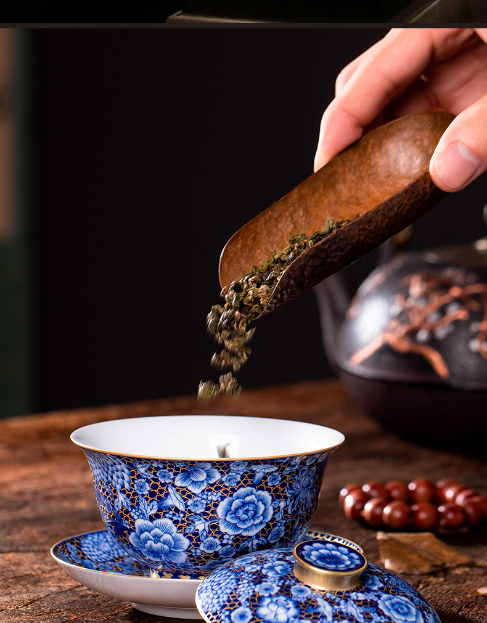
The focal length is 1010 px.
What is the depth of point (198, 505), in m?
0.341
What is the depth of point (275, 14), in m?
0.352
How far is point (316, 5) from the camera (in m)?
0.349
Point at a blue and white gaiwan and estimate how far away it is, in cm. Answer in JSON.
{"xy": [206, 485], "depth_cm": 34.0}
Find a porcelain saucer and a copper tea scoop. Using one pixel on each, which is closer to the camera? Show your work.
Porcelain saucer: pixel (129, 575), depth ≈ 33.8 cm
Copper tea scoop: pixel (341, 196), depth ≈ 45.2 cm
Depths: 33.8 < 45.2
Closer: porcelain saucer
